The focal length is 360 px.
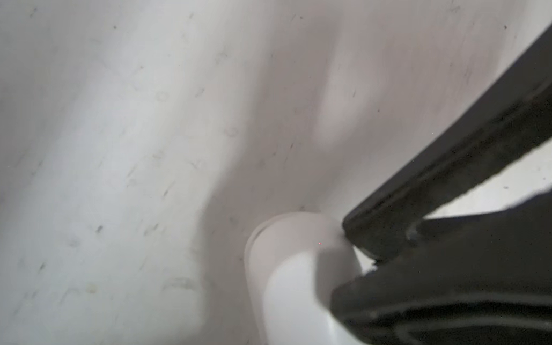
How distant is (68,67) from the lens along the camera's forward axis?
0.112 meters

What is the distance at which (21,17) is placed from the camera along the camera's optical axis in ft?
0.370

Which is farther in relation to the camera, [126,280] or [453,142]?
[126,280]

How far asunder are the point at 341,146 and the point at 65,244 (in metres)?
0.083

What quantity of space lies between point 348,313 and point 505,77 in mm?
49

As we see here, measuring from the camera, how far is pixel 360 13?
125 millimetres

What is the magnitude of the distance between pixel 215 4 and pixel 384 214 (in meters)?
0.085

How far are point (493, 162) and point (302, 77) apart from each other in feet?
0.238

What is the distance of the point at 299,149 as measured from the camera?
0.116m

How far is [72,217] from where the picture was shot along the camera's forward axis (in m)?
0.107

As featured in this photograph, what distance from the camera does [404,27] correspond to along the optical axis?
0.413ft

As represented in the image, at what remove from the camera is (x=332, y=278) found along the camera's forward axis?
3.12 inches

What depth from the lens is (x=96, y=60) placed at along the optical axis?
0.113 metres

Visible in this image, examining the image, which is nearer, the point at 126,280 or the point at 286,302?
the point at 286,302

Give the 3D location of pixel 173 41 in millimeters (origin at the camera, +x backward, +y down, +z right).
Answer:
(-116, -38, -31)

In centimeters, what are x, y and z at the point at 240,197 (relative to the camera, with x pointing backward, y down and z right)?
(-11.3, 0.7, -1.0)

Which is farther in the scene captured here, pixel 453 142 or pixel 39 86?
pixel 39 86

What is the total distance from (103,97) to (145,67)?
0.014 metres

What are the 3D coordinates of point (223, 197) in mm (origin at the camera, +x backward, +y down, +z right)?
(-112, 7, -15)

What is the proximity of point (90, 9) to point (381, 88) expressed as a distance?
94 mm

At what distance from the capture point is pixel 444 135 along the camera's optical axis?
64 mm
